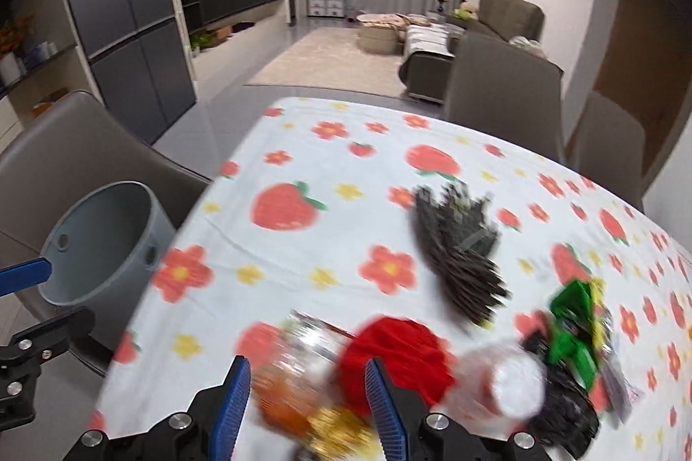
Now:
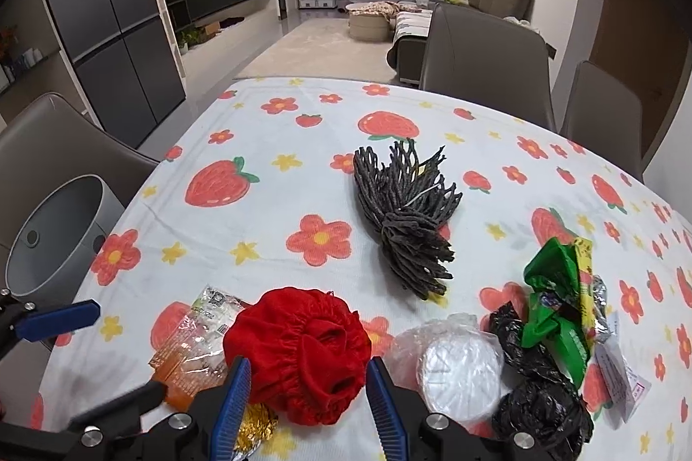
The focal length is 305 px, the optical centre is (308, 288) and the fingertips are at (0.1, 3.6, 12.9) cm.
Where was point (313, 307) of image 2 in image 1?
[416, 335]
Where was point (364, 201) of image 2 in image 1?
[428, 237]
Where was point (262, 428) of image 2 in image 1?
[357, 436]
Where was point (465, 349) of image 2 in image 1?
[519, 365]
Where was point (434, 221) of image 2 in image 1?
[492, 264]
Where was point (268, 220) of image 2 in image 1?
[340, 247]
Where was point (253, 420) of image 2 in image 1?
[349, 430]
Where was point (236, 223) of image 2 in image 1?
[310, 249]
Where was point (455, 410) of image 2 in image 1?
[517, 411]
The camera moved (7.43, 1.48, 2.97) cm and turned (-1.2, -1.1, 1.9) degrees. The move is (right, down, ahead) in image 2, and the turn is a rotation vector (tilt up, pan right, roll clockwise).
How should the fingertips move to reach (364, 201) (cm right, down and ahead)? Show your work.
Same point in image 1: (428, 237)
Lens distortion: too large to triangulate
Depth ≈ 25.9 cm
Right of the camera ≈ 5.0 cm
Down from the camera ≈ -7.7 cm
Offset = (right, down, depth) - fingertips = (5.0, -7.7, 25.9) - (0.1, 3.6, 12.9) = (4.9, -11.3, 13.0) cm
If I closed now, would that point be between the fingertips? no
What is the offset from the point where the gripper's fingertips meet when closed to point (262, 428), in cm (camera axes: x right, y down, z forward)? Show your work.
Same point in image 1: (357, 436)
Lens distortion: too large to triangulate
Depth ≈ 17.7 cm
Right of the camera ≈ -2.9 cm
Down from the camera ≈ 8.9 cm
Offset = (right, down, depth) - fingertips = (-2.9, 8.9, 17.7) - (0.1, 3.6, 12.9) = (-3.0, 5.3, 4.8) cm
If I closed now, would that point be between the fingertips? no
